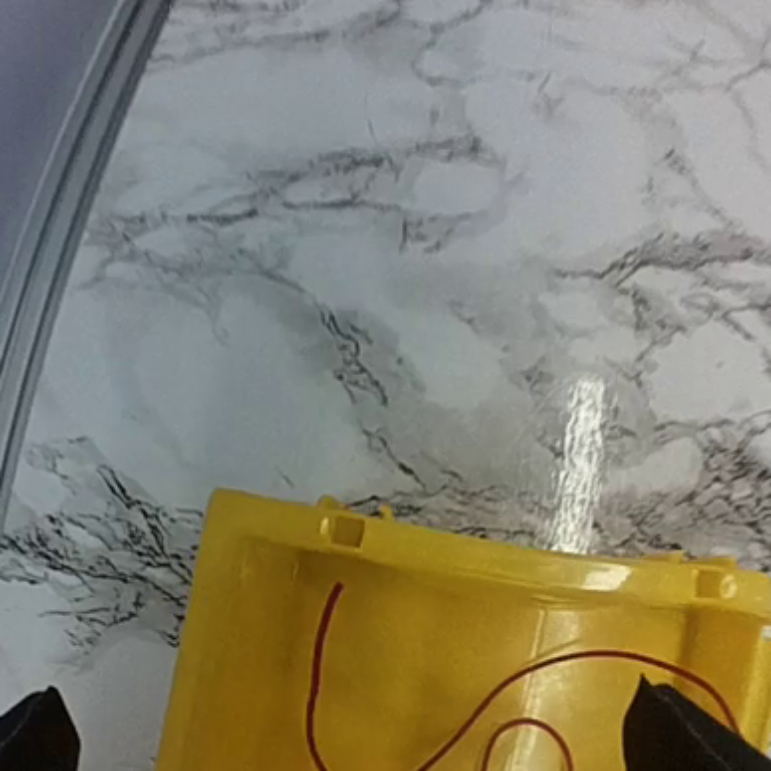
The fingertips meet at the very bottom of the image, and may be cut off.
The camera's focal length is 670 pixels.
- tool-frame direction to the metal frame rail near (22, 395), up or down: down
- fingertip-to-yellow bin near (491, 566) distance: 6.7 centimeters
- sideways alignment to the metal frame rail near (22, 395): 14.0 centimeters left
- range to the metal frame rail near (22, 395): 26.8 centimeters
